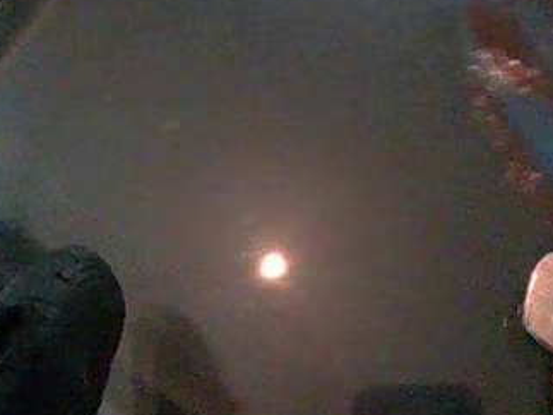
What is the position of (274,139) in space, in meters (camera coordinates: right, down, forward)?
(0.000, -0.014, 0.150)

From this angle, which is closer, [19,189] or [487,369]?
[487,369]

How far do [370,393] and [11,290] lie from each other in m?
0.067

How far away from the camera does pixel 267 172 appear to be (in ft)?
0.480

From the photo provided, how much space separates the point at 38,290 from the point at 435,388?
2.78 inches

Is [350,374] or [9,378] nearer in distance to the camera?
[9,378]

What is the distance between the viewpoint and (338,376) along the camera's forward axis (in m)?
0.125

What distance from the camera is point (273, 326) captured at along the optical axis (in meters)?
0.130

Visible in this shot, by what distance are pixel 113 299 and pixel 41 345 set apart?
22 mm

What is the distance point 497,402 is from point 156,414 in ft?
0.200

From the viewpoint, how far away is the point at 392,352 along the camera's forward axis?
0.407 feet

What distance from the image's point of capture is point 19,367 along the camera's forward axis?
71 mm

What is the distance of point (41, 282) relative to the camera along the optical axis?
0.279ft

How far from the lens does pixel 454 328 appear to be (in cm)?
12.3

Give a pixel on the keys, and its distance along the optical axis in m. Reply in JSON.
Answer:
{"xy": [547, 300], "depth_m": 0.104}

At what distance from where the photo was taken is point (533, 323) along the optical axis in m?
0.105

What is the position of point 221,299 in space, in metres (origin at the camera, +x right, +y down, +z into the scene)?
(-0.011, 0.018, 0.134)
